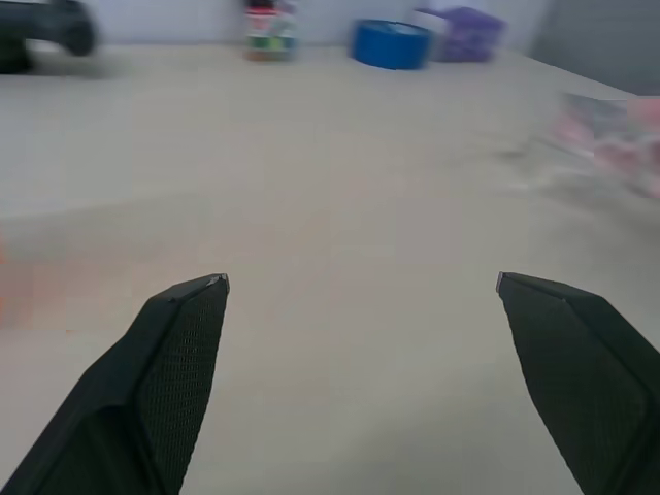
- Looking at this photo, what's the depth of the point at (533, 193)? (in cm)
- Roughly 32 centimetres from the viewpoint.
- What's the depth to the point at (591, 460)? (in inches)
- Close to 3 inches.
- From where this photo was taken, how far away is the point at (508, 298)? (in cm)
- It's roughly 10 centimetres from the lens.
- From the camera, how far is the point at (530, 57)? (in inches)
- Close to 34 inches.
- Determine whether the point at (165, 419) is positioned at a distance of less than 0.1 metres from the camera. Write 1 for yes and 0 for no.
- 1
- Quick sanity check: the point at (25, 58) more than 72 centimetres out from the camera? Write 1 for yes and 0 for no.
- 0
